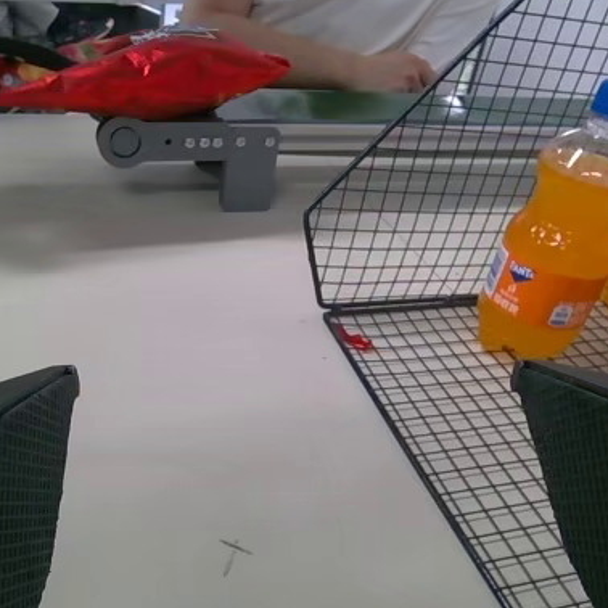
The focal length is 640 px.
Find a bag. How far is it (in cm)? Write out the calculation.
Location: (148, 78)
Edges: (137, 36), (144, 119)
Apparent size = sqrt((144 - 137)^2 + (119 - 36)^2) = 83 px
True size: about 6.0 cm
Depth = focal length * true size / apparent size = 640 * 6.0 / 83 = 46.3 cm
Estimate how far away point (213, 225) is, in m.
0.505
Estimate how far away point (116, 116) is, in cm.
45.9
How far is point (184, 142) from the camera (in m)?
0.482
